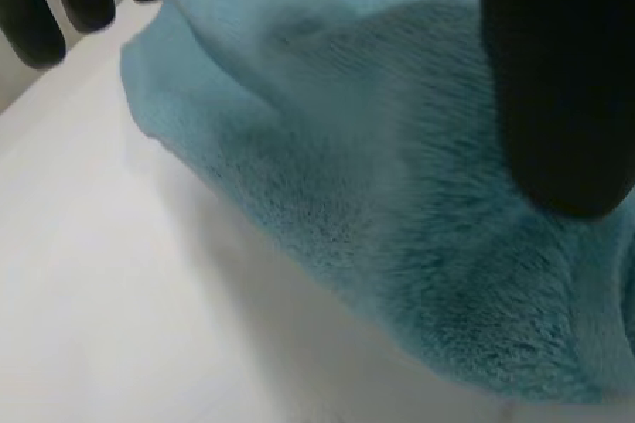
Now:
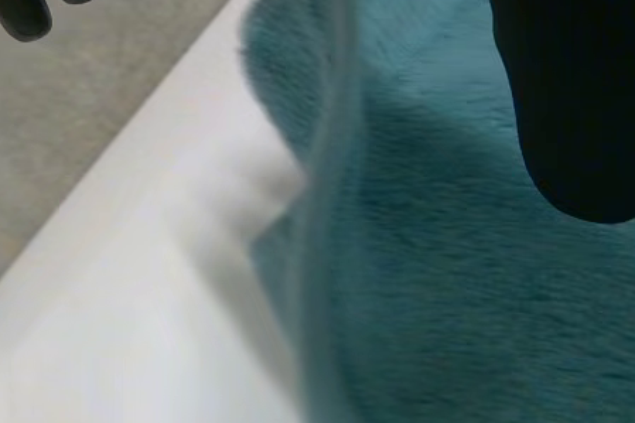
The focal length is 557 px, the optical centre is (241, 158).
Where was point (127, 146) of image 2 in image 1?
[95, 40]
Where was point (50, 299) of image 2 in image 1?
[12, 147]
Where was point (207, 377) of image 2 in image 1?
[79, 201]
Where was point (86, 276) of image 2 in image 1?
[39, 134]
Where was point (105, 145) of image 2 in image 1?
[81, 35]
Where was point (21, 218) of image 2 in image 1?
[6, 84]
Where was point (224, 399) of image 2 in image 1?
[82, 213]
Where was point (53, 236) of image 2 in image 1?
[27, 103]
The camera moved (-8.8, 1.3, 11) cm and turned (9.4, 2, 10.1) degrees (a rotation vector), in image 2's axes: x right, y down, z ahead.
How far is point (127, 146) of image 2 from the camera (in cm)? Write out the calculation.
In image 1: (95, 40)
Lens distortion: small
With the camera's turn undone = (95, 40) rotated by (-9.4, -2, -10.1) degrees = (66, 161)
Parallax in x = 66 - 127 = -61 px
Pixels from centre = 66 - 241 = -175 px
Depth = (focal length · move right - pixels from centre · move ahead) / parallax = (557 · (-8.8) - (-175) · 11) / (-61) = (-4901.6 - (-1925)) / (-61) = -2976.6 / (-61) = 48.8 cm
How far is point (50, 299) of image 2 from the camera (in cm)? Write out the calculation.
In image 1: (12, 147)
Lens distortion: small
With the camera's turn undone = (12, 147) rotated by (-9.4, -2, -10.1) degrees = (-5, 283)
Parallax in x = -5 - 50 = -55 px
Pixels from centre = -5 - 241 = -246 px
Depth = (focal length · move right - pixels from centre · move ahead) / parallax = (557 · (-8.8) - (-246) · 11) / (-55) = (-4901.6 - (-2706)) / (-55) = -2195.6 / (-55) = 39.9 cm
